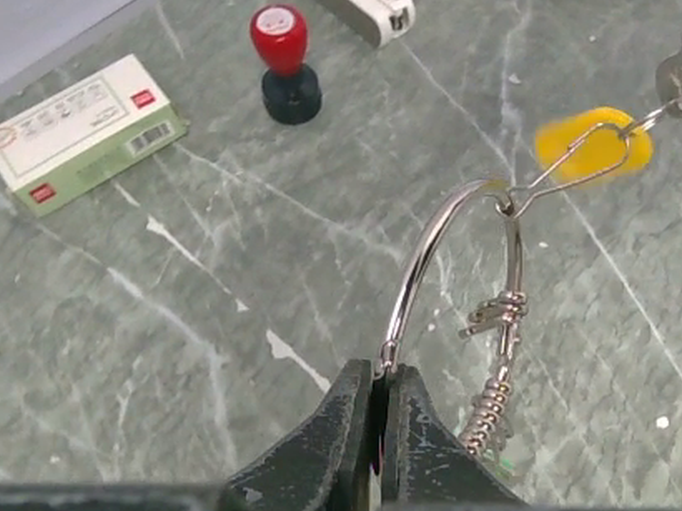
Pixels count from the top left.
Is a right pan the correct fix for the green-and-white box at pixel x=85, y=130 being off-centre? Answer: no
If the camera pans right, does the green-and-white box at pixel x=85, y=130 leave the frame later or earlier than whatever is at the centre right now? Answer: earlier
